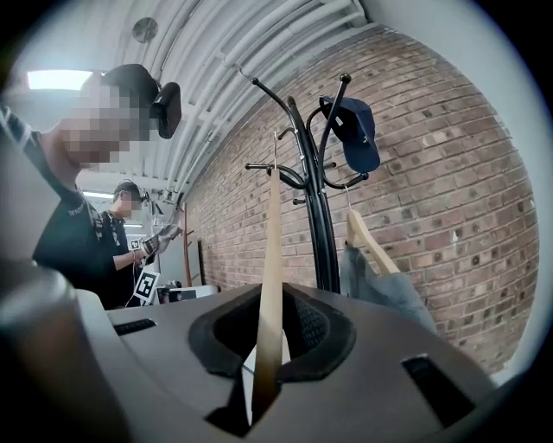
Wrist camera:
Which is closer to where the photo was taken from, point <391, 221> or point <356, 191>? Answer: point <391, 221>
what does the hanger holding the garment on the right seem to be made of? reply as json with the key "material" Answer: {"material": "wood"}
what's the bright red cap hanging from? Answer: the cap is actually dark blue, and it's hanging from the black coat rack.
Measure the straight-line distance from point <161, 205> to the blue cap @ <357, 131>. Measure in cm. Number only. Answer: 378.7
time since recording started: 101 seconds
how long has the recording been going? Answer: 101 seconds
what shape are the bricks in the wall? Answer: they're rectangular.
Does the blue cap @ <357, 131> or the black coat rack @ <322, 208> sit farther from the camera? Answer: blue cap
